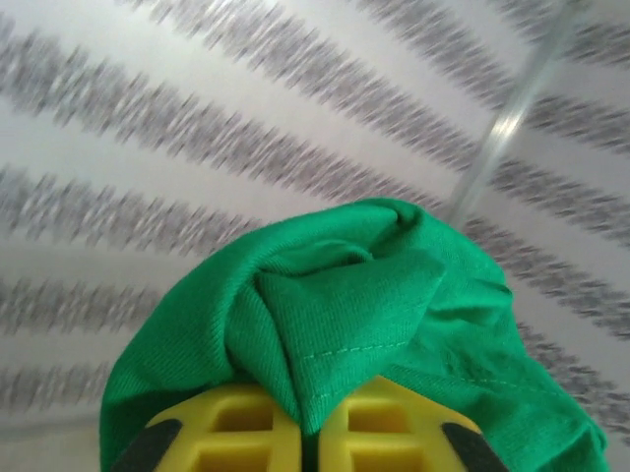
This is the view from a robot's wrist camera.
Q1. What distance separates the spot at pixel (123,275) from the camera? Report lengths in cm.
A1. about 51.5 centimeters

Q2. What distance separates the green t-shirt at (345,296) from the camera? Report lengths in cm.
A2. about 8.0 centimeters

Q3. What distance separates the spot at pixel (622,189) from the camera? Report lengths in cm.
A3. about 63.3 centimeters

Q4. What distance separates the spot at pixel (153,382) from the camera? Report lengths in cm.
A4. about 7.8 centimeters

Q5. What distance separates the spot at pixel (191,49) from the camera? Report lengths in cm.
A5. about 43.0 centimeters

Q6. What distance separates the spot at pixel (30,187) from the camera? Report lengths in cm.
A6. about 40.9 centimeters

